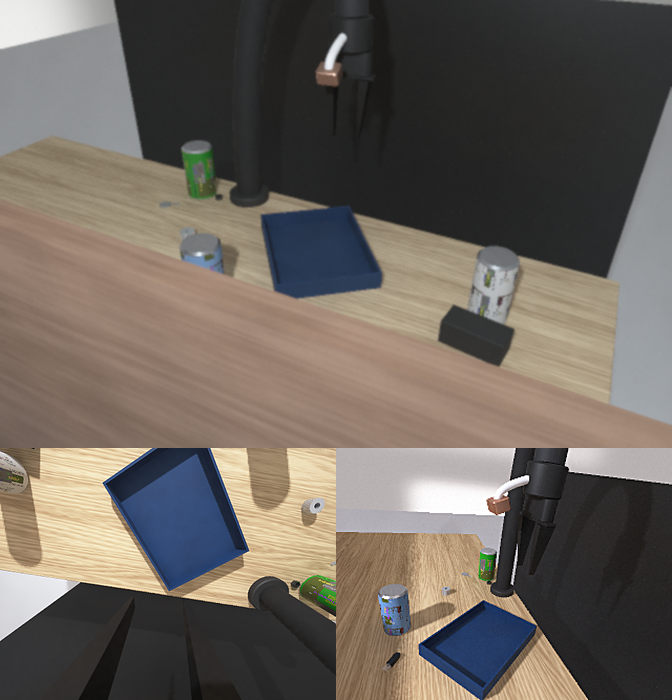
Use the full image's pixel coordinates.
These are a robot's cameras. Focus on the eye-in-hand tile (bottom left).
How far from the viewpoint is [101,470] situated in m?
0.297

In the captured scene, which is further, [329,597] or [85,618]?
[85,618]

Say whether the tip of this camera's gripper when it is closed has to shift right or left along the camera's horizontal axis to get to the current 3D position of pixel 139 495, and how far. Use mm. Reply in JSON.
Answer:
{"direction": "left", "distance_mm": 49}

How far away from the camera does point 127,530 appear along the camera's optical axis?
0.335 metres

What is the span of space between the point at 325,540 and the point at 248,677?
0.527 metres

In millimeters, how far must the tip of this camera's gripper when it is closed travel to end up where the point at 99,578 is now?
282

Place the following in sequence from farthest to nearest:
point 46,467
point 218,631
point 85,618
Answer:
point 218,631 → point 85,618 → point 46,467

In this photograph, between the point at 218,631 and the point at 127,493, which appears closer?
the point at 127,493

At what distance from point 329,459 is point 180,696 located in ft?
2.237

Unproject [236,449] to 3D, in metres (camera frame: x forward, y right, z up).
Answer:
(0.286, 0.128, 0.232)

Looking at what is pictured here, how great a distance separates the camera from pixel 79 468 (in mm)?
296

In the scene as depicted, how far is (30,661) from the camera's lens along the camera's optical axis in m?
0.499

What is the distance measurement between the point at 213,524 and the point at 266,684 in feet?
2.046

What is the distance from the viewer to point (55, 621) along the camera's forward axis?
0.676 metres

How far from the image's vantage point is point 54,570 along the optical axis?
0.368 m

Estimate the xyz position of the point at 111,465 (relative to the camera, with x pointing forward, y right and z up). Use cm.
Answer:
(29.5, -10.8, 20.8)

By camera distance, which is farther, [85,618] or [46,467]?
[85,618]

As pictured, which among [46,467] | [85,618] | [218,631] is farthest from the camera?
[218,631]

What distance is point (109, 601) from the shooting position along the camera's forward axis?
0.893 m

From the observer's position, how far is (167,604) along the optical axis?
3.171ft

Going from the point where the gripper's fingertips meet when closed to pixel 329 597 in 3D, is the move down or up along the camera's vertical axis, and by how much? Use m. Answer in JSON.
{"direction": "down", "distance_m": 0.022}

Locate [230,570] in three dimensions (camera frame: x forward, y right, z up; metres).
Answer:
(0.367, 0.148, 0.009)

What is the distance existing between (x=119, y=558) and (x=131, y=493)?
14.2 cm

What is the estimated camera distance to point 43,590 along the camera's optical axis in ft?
3.628

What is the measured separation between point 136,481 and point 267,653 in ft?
2.860

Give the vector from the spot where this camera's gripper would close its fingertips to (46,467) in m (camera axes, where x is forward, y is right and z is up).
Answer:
(0.155, -0.226, 0.232)

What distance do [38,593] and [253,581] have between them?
1.378 m
